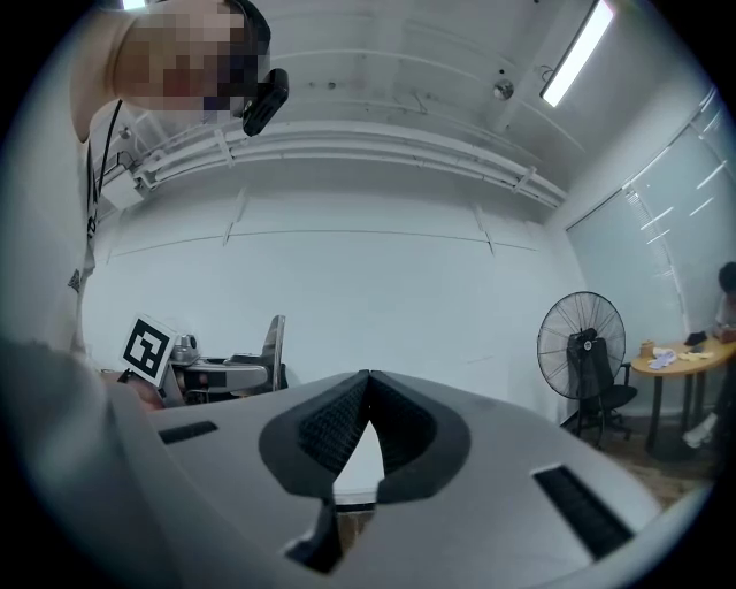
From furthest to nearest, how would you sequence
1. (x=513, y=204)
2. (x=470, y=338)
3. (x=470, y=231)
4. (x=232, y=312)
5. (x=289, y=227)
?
1. (x=513, y=204)
2. (x=470, y=231)
3. (x=289, y=227)
4. (x=470, y=338)
5. (x=232, y=312)

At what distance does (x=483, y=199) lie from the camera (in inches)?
64.66

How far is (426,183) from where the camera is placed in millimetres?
1585

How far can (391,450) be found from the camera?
0.265ft

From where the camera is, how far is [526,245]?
152.7cm

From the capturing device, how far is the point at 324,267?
1187mm

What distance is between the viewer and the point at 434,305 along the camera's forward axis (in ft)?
3.92

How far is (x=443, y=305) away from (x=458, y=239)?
642 mm

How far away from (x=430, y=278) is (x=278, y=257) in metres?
1.13

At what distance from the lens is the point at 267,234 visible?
3.989 feet

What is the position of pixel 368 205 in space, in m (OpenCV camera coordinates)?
(-0.003, -0.738, 1.399)

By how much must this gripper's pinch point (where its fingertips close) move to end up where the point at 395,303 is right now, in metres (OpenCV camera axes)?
(0.184, 0.027, 1.060)

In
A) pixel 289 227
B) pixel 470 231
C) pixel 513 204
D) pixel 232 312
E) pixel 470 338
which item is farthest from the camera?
pixel 513 204

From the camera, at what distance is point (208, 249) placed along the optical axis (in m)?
1.12

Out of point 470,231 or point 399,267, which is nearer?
point 399,267

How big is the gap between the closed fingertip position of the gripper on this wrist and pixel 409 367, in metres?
1.08

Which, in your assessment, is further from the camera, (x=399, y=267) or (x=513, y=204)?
(x=513, y=204)

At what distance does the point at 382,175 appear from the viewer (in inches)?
61.03

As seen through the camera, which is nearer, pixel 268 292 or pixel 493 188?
pixel 268 292

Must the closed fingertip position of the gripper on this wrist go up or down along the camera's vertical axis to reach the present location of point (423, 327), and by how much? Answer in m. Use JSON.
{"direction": "down", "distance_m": 0.192}

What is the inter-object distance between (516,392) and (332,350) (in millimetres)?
1518

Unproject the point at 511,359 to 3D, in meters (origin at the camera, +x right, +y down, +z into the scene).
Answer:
(1.159, 0.556, 1.129)

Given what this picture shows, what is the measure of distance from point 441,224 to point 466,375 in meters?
1.24

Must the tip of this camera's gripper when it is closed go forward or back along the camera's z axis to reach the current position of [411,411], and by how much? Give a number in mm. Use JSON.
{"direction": "back", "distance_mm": 35}

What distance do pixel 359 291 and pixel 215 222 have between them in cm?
144.9

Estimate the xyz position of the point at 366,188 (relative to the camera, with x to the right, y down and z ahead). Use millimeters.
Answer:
(-24, -953, 1465)

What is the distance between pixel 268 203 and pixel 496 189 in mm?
2634
